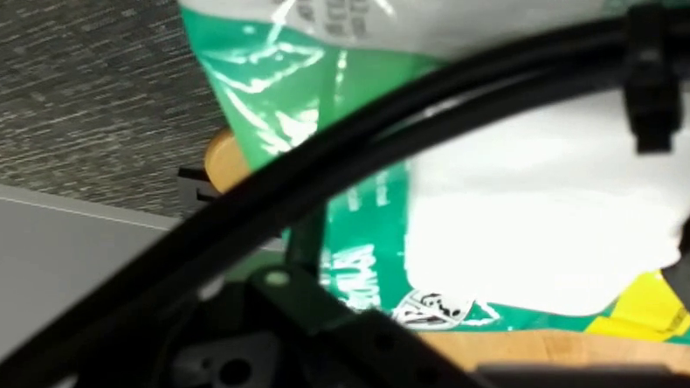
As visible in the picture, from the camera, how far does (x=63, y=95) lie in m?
1.91

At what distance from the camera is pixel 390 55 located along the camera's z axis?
0.11 meters

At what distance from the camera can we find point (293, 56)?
119 mm

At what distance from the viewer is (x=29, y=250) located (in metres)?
2.14

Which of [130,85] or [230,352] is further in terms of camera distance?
[130,85]

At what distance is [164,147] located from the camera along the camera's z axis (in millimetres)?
2092

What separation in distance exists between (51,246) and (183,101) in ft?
2.38

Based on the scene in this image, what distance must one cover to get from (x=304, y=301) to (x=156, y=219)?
7.677 feet

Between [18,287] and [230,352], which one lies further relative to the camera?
[18,287]

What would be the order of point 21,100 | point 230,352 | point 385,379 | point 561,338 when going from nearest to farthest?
point 385,379
point 230,352
point 561,338
point 21,100

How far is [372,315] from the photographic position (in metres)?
0.10

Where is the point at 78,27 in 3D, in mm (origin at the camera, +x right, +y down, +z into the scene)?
(-663, -417, 1617)

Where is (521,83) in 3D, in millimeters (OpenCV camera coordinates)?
(28, -17, 99)

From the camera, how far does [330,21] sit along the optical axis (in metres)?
0.11

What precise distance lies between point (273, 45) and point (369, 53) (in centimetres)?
1.8

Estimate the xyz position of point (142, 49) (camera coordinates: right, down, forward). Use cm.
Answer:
(-51.7, -37.3, 165.8)

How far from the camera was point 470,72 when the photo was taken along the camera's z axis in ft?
0.33

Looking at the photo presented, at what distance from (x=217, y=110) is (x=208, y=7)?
1.82 meters

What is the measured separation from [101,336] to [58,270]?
223.0 centimetres

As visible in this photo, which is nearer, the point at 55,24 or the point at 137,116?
the point at 55,24

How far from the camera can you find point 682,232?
148mm

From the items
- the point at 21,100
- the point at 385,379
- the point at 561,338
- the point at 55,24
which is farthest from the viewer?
the point at 21,100
